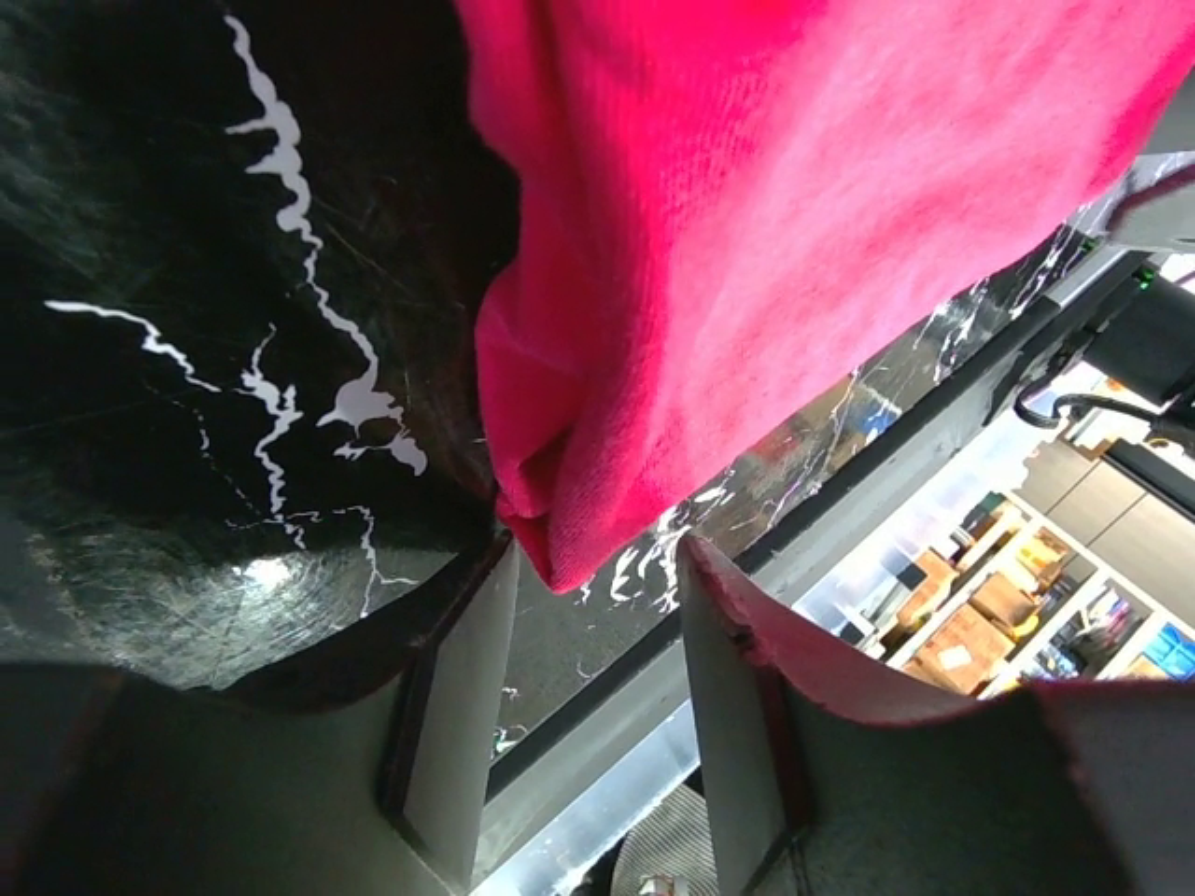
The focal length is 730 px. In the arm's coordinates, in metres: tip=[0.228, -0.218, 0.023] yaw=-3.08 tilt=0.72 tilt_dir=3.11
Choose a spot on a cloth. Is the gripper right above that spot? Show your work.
Cloth: at (766, 182)
Spot straight below the gripper: (549, 506)
Offset right in the image ~ 0.012 m
Offset up in the image ~ 0.086 m
Image right, in the arm's axes = (cos(yaw), sin(yaw)) = (cos(-3.08), sin(-3.08)) = (-0.998, -0.062)
Image up, in the arm's axes = (-sin(yaw), cos(yaw)) = (0.062, -0.998)
Move = offset right * image right + offset up * image up = 0.012 * (-0.998, -0.062) + 0.086 * (0.062, -0.998) = (-0.007, -0.087) m
Goal = tip + move = (0.228, -0.218) + (-0.007, -0.087) = (0.221, -0.305) m
Distance to move = sqrt((-0.007)**2 + (-0.087)**2) = 0.087 m
Lined up (within 0.02 m)? 0.087 >= 0.02, so no
